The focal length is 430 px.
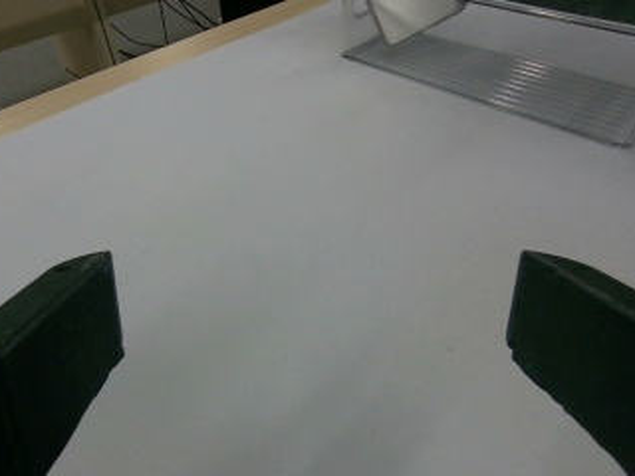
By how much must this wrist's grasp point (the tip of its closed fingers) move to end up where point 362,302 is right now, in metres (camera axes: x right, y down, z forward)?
(0.023, 0.025, 0.110)

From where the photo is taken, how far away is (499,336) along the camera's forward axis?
0.21 m

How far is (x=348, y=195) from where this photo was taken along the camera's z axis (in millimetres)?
285

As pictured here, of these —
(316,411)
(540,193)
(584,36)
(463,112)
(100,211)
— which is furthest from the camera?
(584,36)

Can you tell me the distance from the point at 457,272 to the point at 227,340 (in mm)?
128

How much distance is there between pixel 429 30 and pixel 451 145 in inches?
7.99

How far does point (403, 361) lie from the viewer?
0.660 feet

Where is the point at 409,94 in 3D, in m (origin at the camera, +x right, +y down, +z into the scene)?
(0.080, -0.127, 0.388)

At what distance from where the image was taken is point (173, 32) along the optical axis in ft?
6.45

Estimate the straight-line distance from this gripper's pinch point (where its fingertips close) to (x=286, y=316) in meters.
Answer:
0.11

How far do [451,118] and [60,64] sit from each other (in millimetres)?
2291

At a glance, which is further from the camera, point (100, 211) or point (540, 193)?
point (540, 193)

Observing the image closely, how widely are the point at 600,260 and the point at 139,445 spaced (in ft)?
0.83

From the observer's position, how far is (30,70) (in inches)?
77.29

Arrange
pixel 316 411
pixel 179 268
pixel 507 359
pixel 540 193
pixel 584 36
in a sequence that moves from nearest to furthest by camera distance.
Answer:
pixel 316 411, pixel 507 359, pixel 179 268, pixel 540 193, pixel 584 36

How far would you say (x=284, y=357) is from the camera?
0.653 feet

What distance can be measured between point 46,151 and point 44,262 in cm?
12.4

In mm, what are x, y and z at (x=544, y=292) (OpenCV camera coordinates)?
(46, 11, 93)

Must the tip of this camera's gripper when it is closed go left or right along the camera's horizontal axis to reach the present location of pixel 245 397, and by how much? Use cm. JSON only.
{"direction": "left", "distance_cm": 3.1}

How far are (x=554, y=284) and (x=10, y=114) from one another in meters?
0.47

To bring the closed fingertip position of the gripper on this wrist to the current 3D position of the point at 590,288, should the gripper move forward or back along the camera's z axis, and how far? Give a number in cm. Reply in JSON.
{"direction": "back", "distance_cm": 3.1}

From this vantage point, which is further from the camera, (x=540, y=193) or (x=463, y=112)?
(x=463, y=112)

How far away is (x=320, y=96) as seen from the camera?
15.05 inches

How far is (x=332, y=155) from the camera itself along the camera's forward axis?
31.7 cm

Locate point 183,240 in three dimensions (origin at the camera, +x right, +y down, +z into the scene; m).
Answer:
(-0.080, 0.002, 0.251)

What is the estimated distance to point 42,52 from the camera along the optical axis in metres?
2.08

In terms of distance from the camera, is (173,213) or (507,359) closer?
(507,359)
